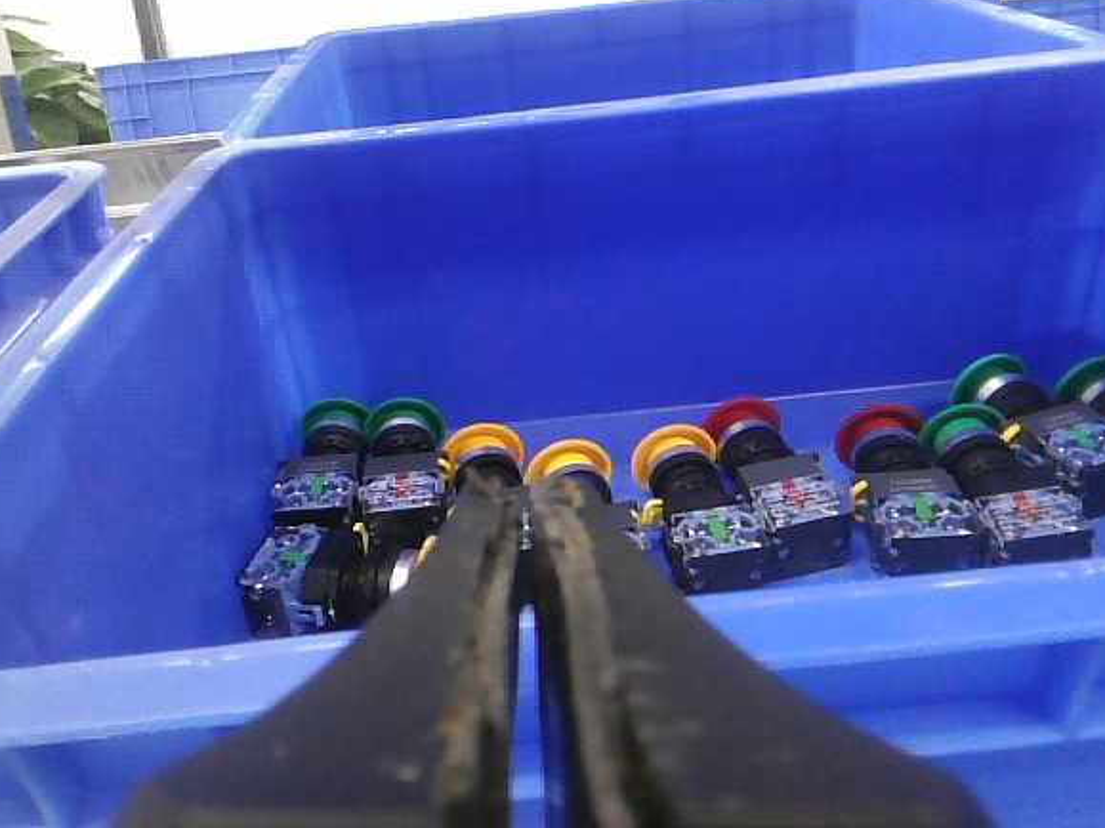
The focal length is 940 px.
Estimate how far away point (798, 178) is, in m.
0.425
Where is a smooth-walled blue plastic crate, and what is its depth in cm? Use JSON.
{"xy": [813, 31], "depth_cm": 69.2}
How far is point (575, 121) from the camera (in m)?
0.410
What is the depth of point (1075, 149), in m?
0.426
